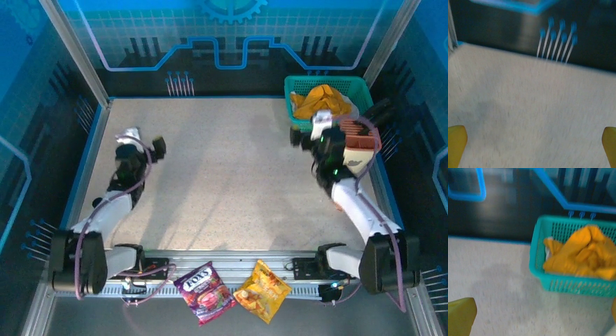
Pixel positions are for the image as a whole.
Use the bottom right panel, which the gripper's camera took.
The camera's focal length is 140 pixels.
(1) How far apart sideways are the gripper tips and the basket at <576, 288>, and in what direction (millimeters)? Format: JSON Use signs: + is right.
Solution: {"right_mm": 81}
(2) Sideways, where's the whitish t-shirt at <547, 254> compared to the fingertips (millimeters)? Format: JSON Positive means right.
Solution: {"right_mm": 17}
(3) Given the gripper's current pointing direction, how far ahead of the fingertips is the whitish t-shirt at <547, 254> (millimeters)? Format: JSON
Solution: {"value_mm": 312}
